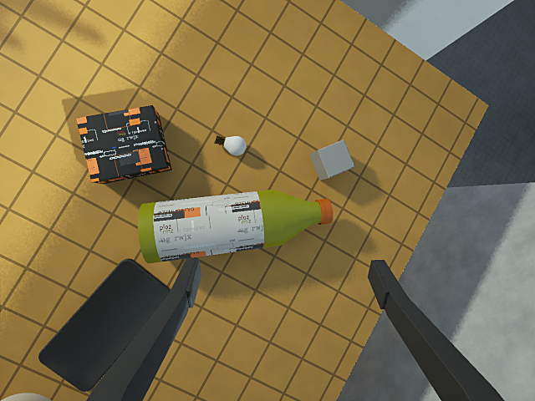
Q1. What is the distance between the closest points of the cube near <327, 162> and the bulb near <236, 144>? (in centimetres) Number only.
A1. 8

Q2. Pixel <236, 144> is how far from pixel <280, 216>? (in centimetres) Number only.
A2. 10

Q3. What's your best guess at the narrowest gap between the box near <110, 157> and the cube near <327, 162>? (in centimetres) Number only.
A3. 17

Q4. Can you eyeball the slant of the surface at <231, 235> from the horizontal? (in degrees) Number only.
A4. 18

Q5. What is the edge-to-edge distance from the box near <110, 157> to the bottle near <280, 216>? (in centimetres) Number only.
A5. 3

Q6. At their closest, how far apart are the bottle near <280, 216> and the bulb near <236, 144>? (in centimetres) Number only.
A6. 5

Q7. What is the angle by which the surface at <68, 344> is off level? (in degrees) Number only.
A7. 0

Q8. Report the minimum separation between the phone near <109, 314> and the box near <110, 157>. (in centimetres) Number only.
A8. 9

